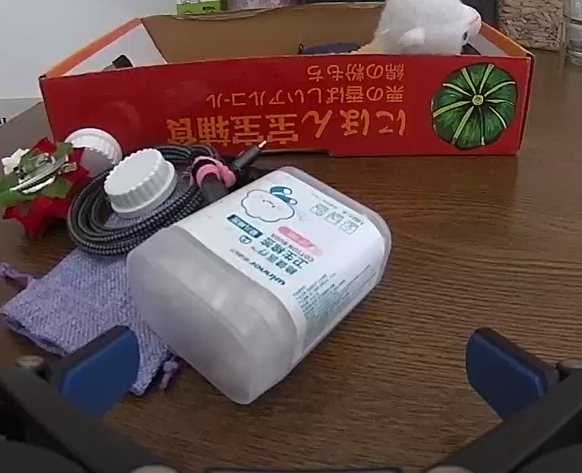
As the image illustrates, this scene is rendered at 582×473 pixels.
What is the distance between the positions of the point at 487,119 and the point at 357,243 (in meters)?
0.18

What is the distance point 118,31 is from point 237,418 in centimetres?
38.9

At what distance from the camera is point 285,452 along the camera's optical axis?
6.13 inches

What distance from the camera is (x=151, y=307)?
0.18 metres

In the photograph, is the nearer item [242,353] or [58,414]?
[58,414]

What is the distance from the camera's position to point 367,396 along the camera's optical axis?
172mm

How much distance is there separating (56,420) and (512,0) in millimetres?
687

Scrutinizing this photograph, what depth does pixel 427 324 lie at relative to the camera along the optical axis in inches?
7.84

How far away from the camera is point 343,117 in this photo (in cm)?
30.9

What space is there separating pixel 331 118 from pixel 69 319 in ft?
0.64

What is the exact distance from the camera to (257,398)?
174mm

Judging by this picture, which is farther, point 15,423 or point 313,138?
point 313,138

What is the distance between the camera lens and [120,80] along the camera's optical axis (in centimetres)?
29.6

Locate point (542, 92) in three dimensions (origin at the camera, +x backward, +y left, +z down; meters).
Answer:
(-0.436, -0.247, -0.139)

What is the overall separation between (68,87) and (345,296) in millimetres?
239

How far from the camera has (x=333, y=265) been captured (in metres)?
0.17

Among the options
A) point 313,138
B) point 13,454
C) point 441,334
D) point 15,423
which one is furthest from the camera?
point 313,138

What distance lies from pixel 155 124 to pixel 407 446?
0.816 feet

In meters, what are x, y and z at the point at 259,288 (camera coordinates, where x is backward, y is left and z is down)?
(-0.159, 0.010, 0.016)

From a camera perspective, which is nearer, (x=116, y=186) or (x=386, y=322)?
(x=386, y=322)

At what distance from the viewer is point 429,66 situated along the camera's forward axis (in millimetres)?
285

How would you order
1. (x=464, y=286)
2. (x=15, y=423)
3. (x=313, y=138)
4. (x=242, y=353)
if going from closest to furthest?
(x=15, y=423) → (x=242, y=353) → (x=464, y=286) → (x=313, y=138)

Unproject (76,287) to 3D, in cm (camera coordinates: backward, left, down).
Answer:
(-22.1, 10.0, 2.4)
